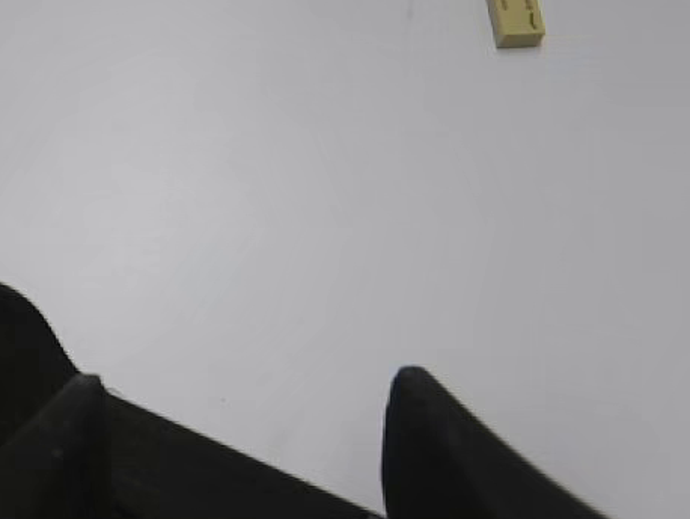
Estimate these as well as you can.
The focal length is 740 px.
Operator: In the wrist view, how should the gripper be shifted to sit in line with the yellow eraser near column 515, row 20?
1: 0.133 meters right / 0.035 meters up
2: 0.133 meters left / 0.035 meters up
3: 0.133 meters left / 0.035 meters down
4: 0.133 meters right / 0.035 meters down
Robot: 1: 0.133 meters right / 0.035 meters up
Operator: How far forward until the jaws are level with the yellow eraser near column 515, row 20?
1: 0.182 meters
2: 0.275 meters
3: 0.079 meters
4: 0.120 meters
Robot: 2: 0.275 meters
